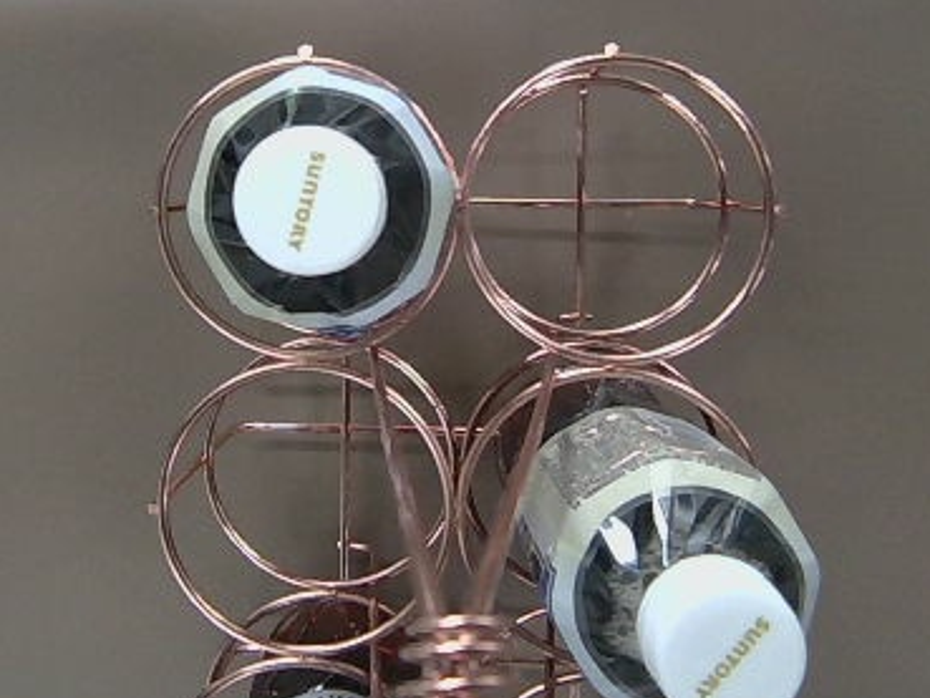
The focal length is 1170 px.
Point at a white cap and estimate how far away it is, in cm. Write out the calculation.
Position in the image: (719, 633)
Edge pixels: (663, 689), (779, 596)
Apparent size = sqrt((779 - 663)^2 + (689 - 596)^2) = 149 px
Real size ≈ 3.2 cm
Distance = focal length * real size / apparent size = 1170 * 3.2 / 149 = 25.1 cm
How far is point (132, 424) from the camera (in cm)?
47.1
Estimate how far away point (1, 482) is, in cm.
47.3
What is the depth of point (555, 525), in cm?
30.5
